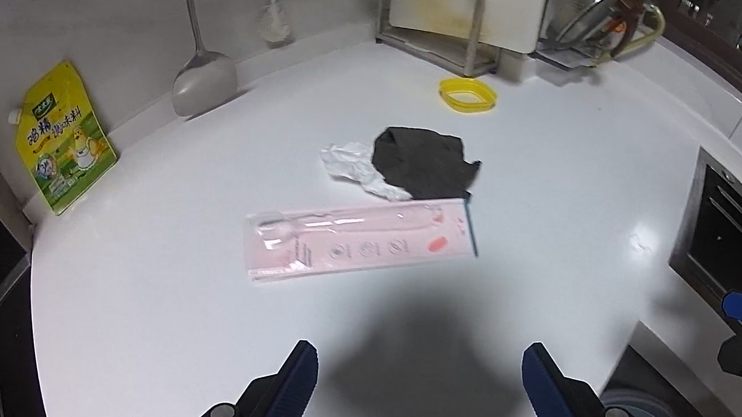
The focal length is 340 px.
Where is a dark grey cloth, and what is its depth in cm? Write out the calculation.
Position in the image: (419, 161)
Edges: (374, 152), (475, 178)
Apparent size = √((475 − 374)² + (178 − 152)²) = 104 px
Real size ≈ 9.5 cm
Depth = focal length × real size ÷ apparent size = 340 × 9.5 ÷ 104 = 31.1 cm
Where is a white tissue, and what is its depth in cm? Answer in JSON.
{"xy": [347, 161], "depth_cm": 31.7}
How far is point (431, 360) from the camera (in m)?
0.226
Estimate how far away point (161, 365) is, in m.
0.193
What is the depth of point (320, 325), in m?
0.232
